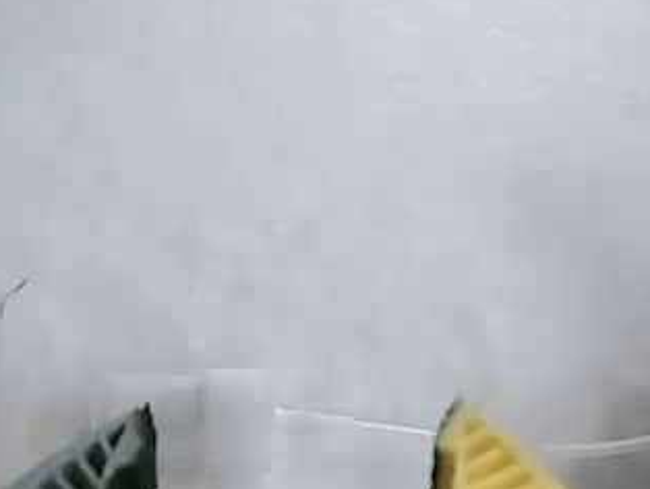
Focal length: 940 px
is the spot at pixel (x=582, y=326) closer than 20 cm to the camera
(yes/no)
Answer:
no
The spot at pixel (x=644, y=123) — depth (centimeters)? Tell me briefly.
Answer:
29.3 cm or so.
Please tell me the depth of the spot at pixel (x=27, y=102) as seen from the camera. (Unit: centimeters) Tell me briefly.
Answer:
25.5 cm from the camera.
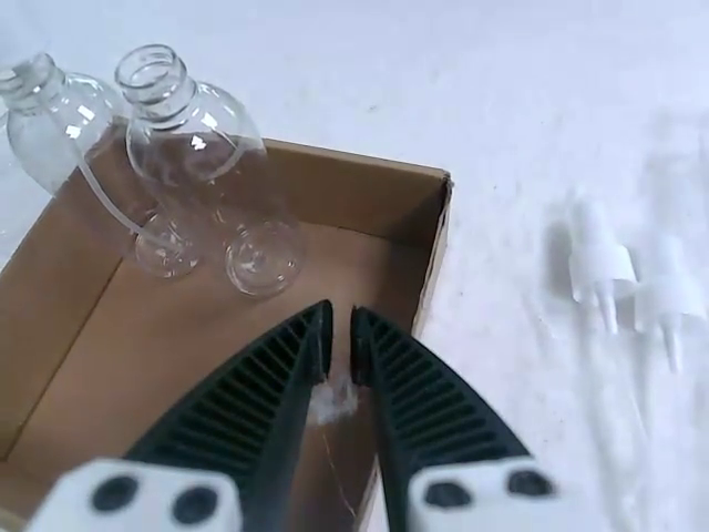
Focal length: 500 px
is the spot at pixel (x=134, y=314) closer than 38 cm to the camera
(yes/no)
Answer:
yes
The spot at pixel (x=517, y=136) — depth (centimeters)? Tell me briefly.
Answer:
25.3 cm or so.
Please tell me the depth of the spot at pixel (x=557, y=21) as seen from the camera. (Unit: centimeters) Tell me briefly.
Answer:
28.7 cm from the camera.
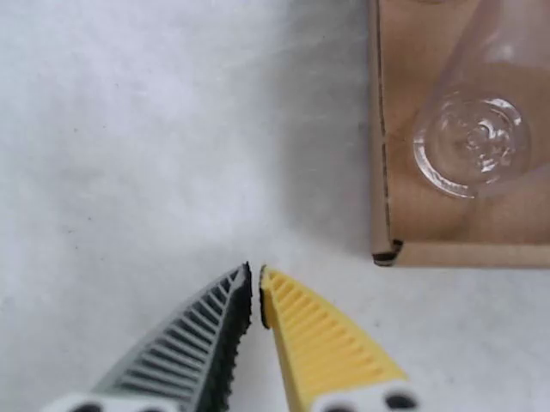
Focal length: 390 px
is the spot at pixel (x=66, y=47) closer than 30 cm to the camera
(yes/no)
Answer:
yes
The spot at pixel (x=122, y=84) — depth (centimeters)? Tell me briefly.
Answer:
17.5 cm or so.
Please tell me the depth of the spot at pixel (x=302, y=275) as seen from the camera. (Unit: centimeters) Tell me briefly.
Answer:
16.5 cm from the camera.
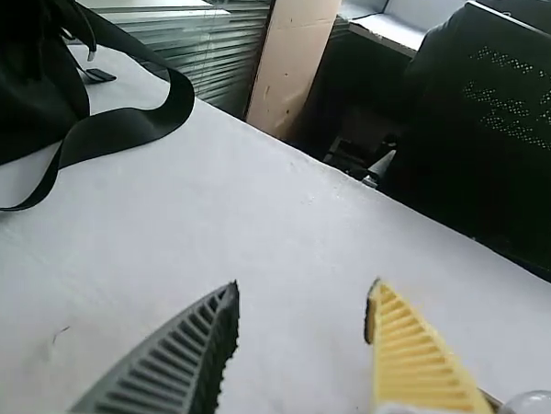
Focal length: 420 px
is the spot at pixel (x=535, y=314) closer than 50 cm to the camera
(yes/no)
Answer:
yes
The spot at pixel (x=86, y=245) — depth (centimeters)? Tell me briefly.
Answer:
23.8 cm or so.
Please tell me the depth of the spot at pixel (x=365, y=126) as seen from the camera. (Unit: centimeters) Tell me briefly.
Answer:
132.6 cm from the camera.
